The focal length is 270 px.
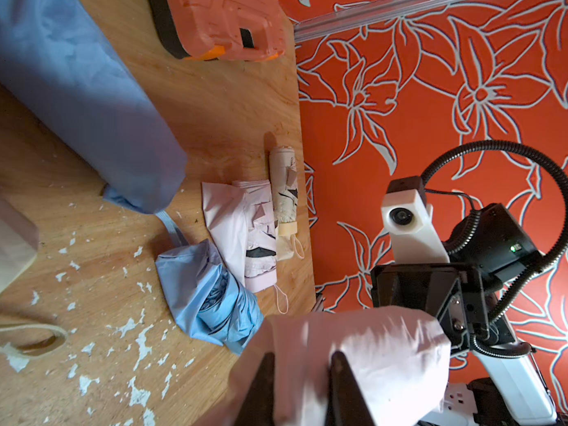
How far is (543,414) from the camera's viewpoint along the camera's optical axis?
29.5 cm

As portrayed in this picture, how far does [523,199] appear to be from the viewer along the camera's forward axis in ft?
2.06

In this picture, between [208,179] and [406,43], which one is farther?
[406,43]

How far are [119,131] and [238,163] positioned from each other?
0.23 meters

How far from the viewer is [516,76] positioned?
2.003 feet

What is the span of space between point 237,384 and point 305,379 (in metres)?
0.03

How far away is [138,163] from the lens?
22.6cm

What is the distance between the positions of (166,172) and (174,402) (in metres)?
0.22

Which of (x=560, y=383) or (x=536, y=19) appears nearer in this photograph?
(x=536, y=19)

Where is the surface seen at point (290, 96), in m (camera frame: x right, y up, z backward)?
(0.020, 0.272, -0.683)

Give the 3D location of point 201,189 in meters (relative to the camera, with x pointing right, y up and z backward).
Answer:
(-0.102, 0.028, -0.356)

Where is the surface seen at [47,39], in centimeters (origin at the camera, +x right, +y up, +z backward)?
(-13.4, 9.3, -16.7)

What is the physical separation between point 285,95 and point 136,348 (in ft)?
1.84

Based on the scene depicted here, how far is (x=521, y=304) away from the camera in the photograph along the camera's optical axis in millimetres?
649

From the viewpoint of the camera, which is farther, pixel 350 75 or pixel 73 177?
pixel 350 75

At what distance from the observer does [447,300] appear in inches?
8.41

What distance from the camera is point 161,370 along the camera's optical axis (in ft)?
0.94

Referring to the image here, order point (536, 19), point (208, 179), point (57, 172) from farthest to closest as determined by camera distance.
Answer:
point (536, 19), point (208, 179), point (57, 172)

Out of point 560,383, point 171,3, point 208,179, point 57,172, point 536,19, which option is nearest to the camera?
point 57,172

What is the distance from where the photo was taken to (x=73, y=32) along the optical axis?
0.578 feet

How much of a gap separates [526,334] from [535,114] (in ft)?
1.67

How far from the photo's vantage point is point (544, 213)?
61.3 centimetres

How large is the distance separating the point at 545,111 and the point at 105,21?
0.84 meters
